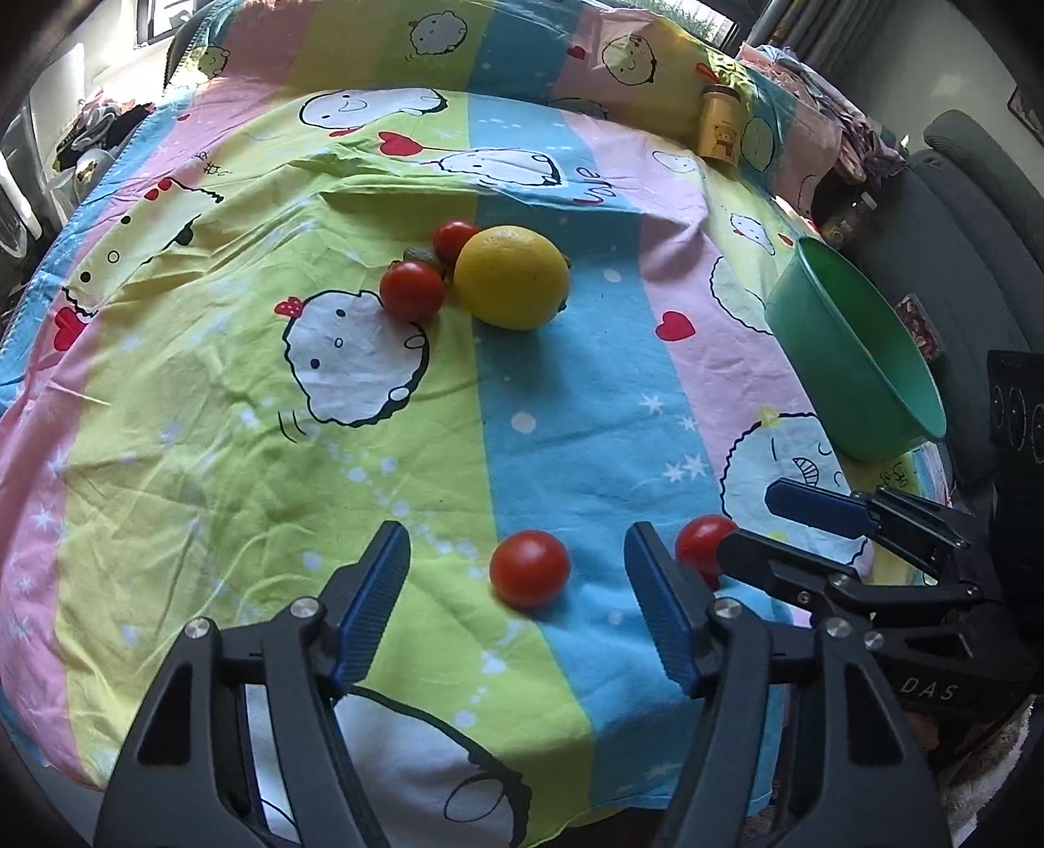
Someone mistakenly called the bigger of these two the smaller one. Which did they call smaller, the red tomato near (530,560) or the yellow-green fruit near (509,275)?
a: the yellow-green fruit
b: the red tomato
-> a
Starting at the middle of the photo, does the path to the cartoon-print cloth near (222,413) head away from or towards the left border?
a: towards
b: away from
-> a
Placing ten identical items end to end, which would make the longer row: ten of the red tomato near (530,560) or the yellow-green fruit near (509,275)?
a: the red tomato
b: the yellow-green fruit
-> b
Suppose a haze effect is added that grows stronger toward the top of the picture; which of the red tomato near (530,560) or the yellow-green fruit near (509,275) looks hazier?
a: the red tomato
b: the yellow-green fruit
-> b
